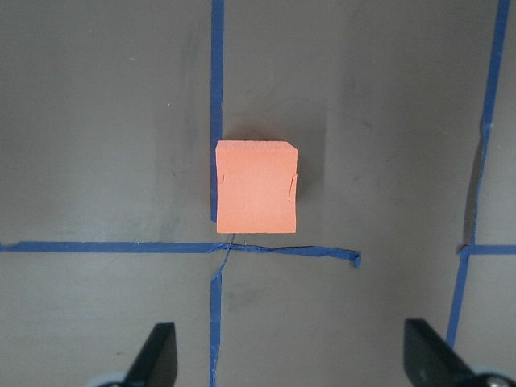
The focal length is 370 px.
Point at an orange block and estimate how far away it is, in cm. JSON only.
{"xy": [256, 171], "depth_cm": 26.6}
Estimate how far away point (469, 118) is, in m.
0.323
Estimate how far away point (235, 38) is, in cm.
29.7
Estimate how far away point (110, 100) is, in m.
0.302
